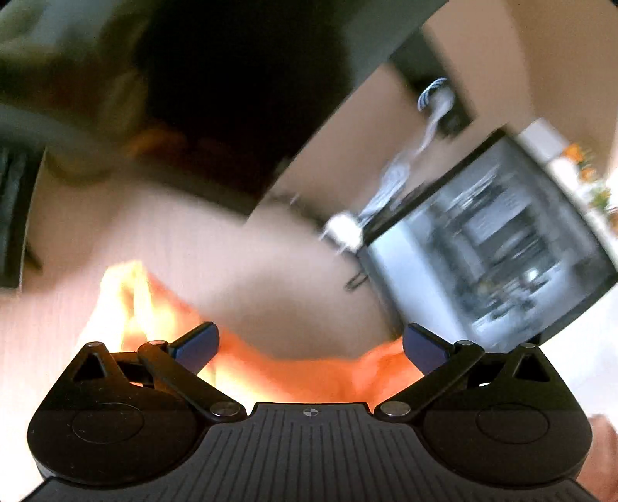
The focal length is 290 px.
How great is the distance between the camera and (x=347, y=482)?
0.039 m

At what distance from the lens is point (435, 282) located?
497mm

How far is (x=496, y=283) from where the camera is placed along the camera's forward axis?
43.9cm

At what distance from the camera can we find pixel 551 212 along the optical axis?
37.9 cm

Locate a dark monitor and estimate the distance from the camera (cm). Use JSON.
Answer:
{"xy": [502, 239], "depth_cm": 44.1}

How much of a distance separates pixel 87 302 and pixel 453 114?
0.637m

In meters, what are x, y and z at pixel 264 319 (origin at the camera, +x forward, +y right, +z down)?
(0.298, -0.049, 0.065)

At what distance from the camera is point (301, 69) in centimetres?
16.8

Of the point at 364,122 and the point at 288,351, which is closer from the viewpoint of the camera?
the point at 288,351

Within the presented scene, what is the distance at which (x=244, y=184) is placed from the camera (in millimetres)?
229

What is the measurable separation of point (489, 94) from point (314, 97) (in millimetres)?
516

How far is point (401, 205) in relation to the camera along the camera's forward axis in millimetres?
582

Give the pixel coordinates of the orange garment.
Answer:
(309, 374)

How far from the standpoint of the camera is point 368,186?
0.597 m

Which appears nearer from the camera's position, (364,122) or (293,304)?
(293,304)

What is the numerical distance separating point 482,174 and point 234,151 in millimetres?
470

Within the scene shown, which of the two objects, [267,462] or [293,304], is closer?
[267,462]

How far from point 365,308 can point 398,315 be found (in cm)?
8.4

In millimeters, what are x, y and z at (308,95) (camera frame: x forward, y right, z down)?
(186, -1, -116)
